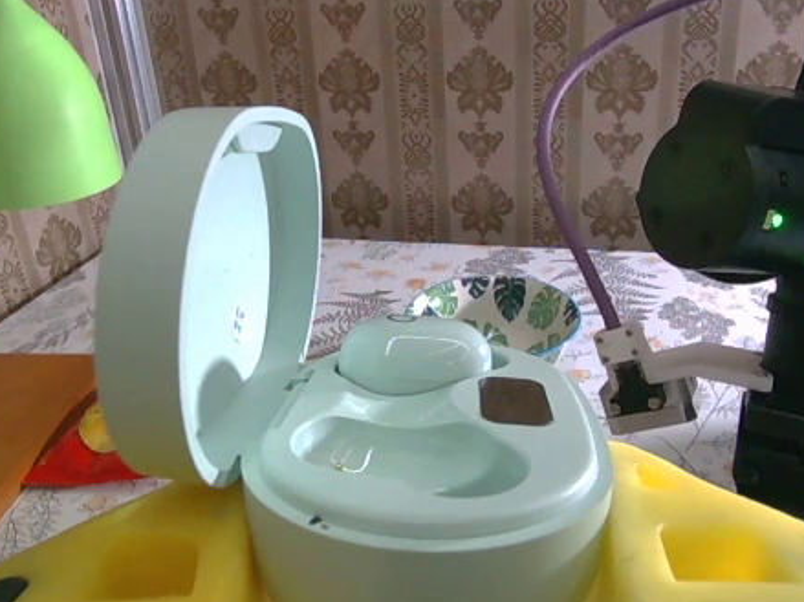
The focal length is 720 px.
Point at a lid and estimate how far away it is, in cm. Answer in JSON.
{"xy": [184, 249], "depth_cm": 7.3}
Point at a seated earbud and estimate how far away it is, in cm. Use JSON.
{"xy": [391, 354], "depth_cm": 9.6}
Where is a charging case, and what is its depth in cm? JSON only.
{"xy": [427, 518], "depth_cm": 6.7}
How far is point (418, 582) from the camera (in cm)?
6.7
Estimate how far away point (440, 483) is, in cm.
7.6
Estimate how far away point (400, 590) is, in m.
0.068
